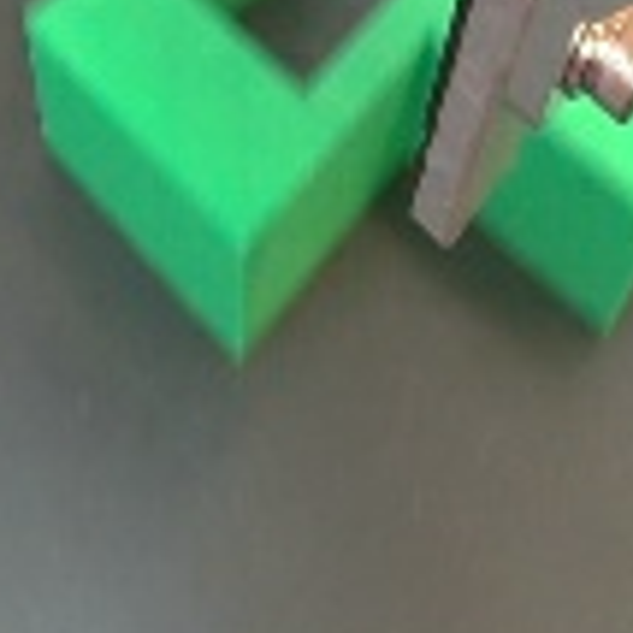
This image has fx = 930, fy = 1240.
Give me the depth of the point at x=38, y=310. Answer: Somewhere near 18.6 cm.
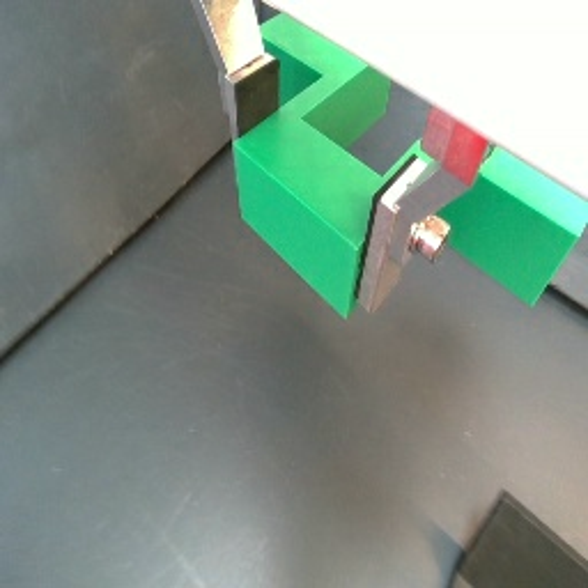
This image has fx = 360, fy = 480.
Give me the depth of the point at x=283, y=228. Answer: Somewhere near 15.1 cm.
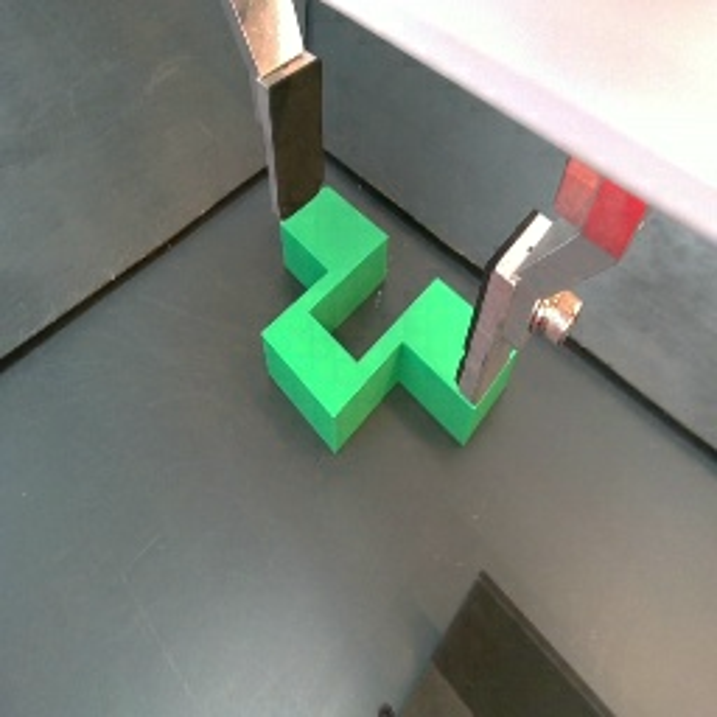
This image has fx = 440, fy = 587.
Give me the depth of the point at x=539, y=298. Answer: Somewhere near 10.8 cm.
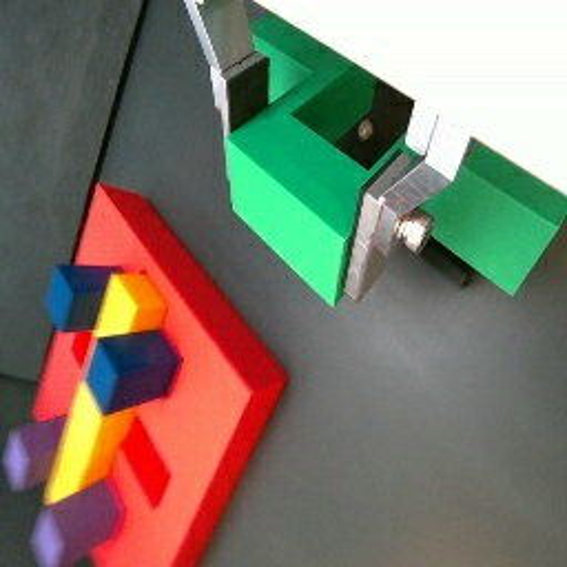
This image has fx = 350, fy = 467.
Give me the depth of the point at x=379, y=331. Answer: Somewhere near 24.7 cm.
